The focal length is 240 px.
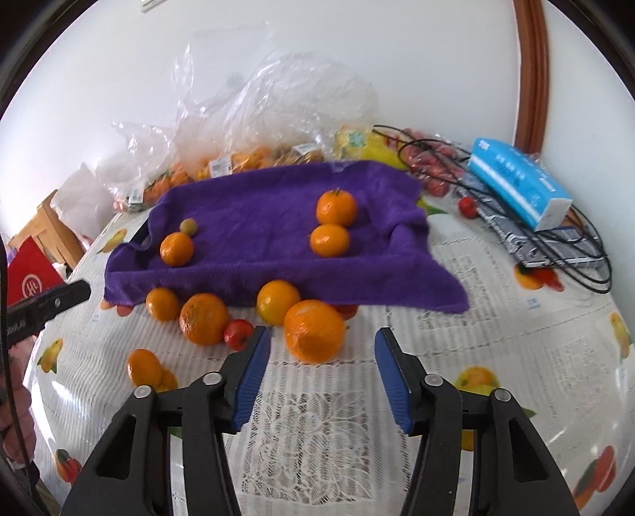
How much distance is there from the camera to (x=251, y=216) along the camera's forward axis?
30.0cm

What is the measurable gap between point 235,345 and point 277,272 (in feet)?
0.210

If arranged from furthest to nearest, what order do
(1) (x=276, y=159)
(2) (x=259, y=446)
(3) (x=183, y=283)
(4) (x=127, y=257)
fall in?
(1) (x=276, y=159) > (4) (x=127, y=257) > (3) (x=183, y=283) > (2) (x=259, y=446)

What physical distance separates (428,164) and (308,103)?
0.195 m

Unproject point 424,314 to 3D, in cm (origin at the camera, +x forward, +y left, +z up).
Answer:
(18.3, -8.2, -3.6)

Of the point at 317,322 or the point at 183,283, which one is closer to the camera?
the point at 317,322

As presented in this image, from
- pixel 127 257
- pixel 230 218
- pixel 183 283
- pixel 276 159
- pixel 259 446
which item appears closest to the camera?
pixel 259 446

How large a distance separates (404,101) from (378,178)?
0.874ft

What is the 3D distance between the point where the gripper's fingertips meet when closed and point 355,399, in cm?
5.4

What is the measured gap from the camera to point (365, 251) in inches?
9.12

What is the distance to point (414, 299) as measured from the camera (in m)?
0.184

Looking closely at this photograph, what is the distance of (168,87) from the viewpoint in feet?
1.138

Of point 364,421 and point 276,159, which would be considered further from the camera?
point 276,159

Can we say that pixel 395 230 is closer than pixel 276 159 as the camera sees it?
Yes

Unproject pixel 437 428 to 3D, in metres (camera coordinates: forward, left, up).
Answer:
(0.053, -0.033, -0.045)

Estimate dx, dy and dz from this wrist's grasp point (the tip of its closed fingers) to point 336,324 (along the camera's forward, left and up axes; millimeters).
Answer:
(20, -8, 3)

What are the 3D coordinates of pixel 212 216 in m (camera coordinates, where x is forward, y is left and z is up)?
(0.315, 0.153, 0.075)

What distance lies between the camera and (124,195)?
348 millimetres

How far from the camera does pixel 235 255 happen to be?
0.250 m

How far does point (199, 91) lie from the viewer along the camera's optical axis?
242mm

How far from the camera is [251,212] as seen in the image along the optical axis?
1.012 feet

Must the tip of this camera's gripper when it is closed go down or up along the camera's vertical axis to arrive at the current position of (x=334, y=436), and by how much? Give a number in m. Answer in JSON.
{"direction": "down", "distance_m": 0.067}

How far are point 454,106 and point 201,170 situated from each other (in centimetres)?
53.5

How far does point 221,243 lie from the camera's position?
0.266m

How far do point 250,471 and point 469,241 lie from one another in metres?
0.285

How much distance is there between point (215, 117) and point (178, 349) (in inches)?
12.92

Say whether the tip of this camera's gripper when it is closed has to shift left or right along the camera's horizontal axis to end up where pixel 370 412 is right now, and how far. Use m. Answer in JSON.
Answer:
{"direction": "right", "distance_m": 0.030}
